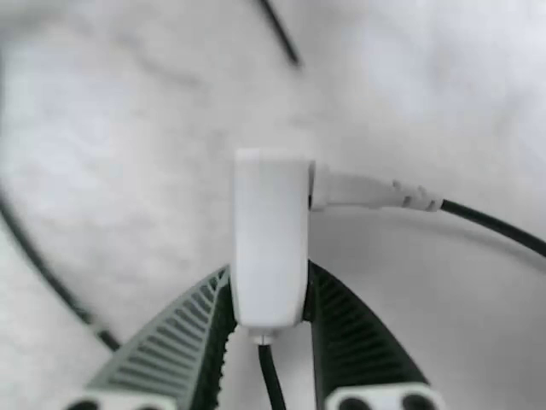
The white socket block seen at (x=271, y=240) or point (x=159, y=374): which one is farther away from the camera?
Answer:
The more distant is the white socket block seen at (x=271, y=240).
How far from the camera would you say point (x=340, y=347) is, in meters?
Answer:
That's 0.093 metres.
depth from camera for point (x=346, y=385)
(in meters)
Answer:
Roughly 0.083 metres.
I'd like the distance from the camera to point (x=113, y=387). (in meters)
Answer:
Estimated at 0.083 metres.
What's the depth of point (x=293, y=210) in this frame, in meters?
Answer:
Looks like 0.109 metres.
Between point (x=159, y=374) and the white socket block seen at (x=271, y=240), what's the distance, in meters?
Answer:
I'd say 0.044 metres.
Identify the one closer to the camera: point (x=39, y=371) or point (x=175, y=319).
Answer:
The closer one is point (x=175, y=319).
How far are point (x=340, y=347) and point (x=39, y=371) from each other, in meters?
Answer:
They're about 0.161 metres apart.
